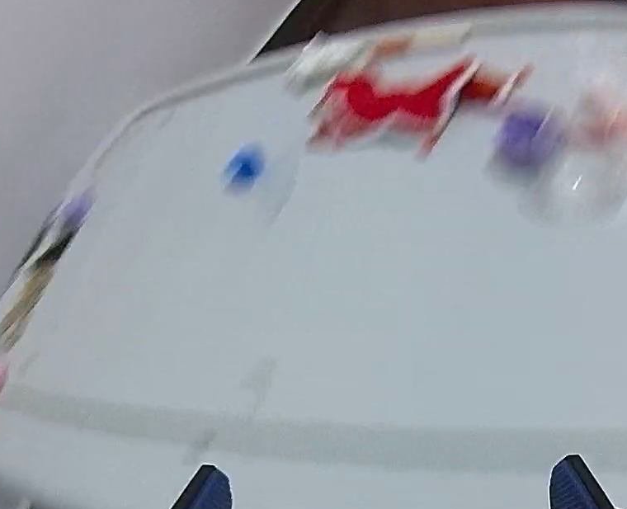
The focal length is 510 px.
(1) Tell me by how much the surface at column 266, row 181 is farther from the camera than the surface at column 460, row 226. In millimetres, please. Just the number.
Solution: 100
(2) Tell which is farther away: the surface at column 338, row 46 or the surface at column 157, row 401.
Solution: surface at column 338, row 46
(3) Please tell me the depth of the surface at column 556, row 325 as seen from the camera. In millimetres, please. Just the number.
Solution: 200
